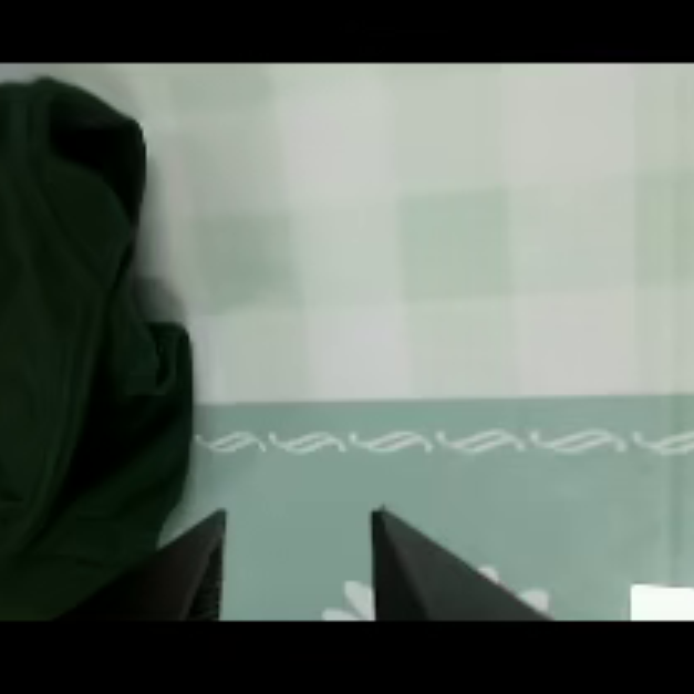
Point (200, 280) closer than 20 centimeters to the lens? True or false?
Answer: False.
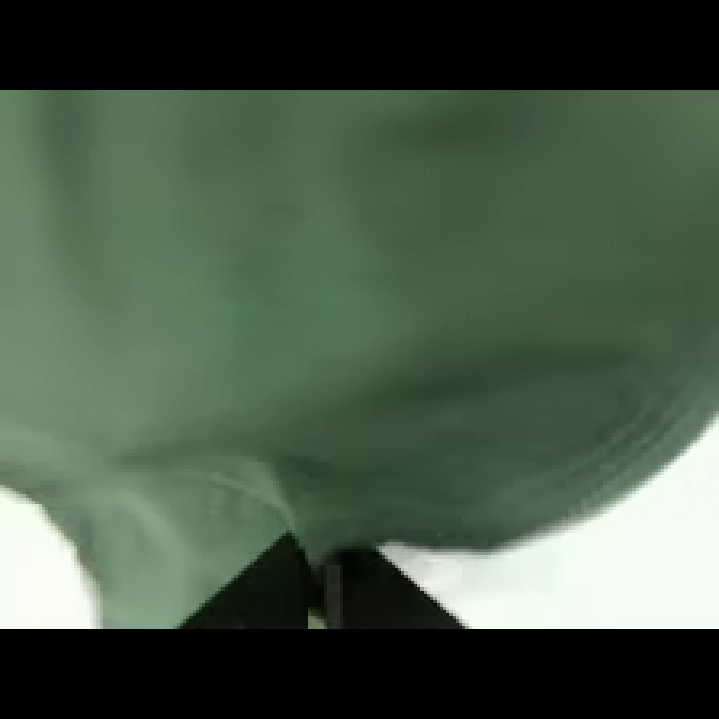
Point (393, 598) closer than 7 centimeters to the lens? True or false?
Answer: False.
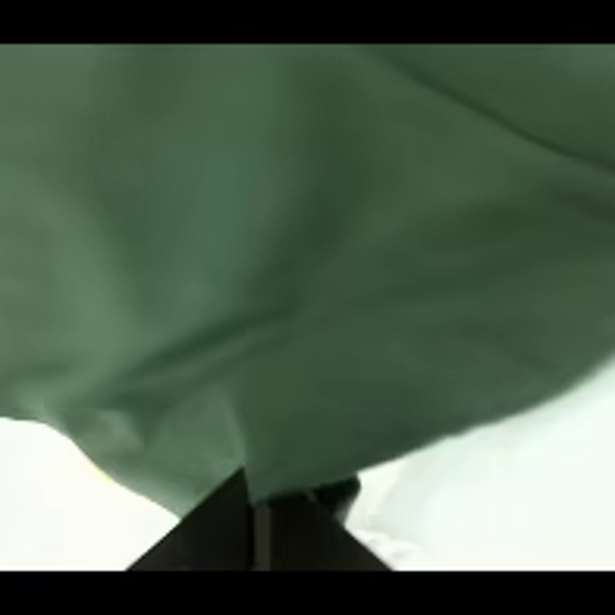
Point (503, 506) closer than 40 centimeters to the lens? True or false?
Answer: True.
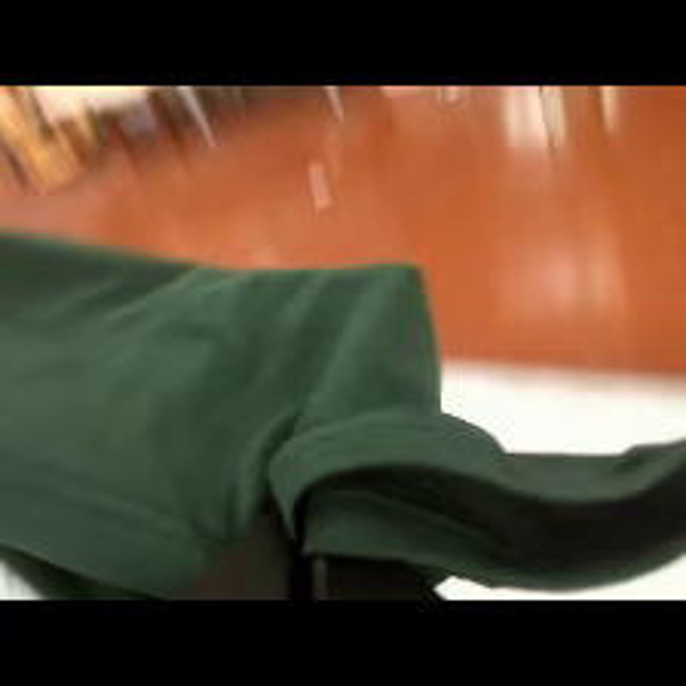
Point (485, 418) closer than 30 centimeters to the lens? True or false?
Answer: False.
